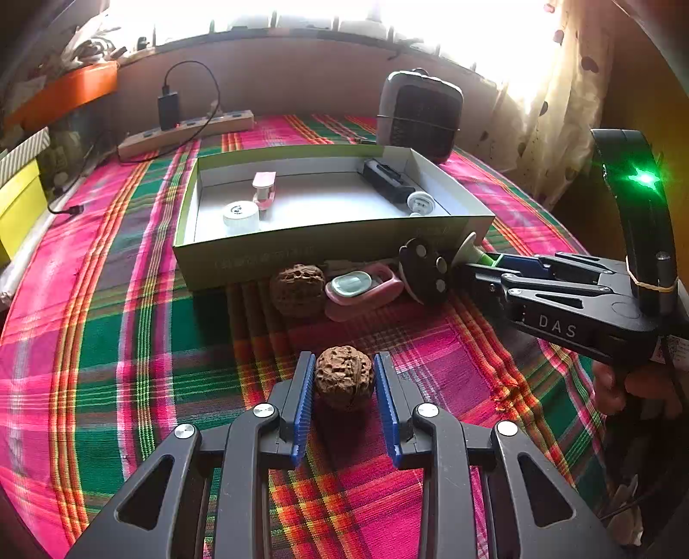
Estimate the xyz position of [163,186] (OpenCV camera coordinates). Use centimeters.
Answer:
(-20.1, -11.8, 22.8)

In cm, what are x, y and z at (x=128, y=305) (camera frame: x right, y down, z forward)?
(-14.2, 0.9, 13.1)

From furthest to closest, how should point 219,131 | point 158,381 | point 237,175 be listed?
1. point 219,131
2. point 237,175
3. point 158,381

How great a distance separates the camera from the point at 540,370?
142mm

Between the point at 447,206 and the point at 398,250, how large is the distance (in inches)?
4.40

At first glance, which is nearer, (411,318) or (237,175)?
(411,318)

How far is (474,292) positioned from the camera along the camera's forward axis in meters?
0.181

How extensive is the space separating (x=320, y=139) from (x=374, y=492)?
41.8 cm

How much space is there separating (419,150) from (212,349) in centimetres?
34.9

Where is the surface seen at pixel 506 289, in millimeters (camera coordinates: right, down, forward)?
(92, -2, 130)

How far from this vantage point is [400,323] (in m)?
0.154

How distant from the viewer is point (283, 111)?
48.9 cm

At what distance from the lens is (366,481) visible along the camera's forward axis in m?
0.095

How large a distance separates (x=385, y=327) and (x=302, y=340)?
0.048 metres

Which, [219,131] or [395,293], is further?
[219,131]

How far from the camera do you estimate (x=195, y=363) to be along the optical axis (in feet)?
0.390

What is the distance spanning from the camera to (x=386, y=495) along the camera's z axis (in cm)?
9.1

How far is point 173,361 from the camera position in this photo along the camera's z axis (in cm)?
11.7

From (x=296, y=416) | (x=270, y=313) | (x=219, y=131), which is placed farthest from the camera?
(x=219, y=131)

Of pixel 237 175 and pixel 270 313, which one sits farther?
pixel 237 175

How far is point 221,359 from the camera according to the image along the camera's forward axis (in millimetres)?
124

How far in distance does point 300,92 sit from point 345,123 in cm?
14.3

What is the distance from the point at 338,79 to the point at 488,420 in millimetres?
666
